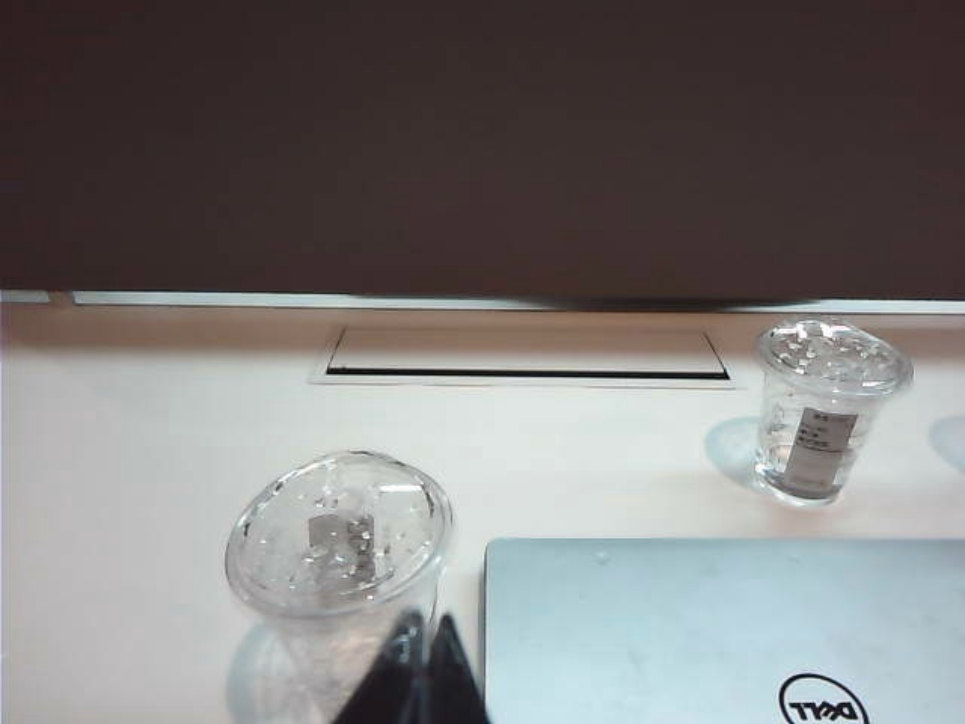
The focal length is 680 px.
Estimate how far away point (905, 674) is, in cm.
34.8
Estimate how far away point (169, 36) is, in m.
0.586
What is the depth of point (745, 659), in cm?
35.5
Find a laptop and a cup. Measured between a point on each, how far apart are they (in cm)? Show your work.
Laptop: pixel (649, 629), depth ≈ 37.0 cm
Cup: pixel (833, 373), depth ≈ 43.8 cm
Difference across the image ≈ 19.1 cm
Depth difference = 43.8 − 37.0 = 6.8 cm
Straight-line distance = √(difference across the image² + depth difference²) = √(19.1² + 6.8²) = 20.3 cm
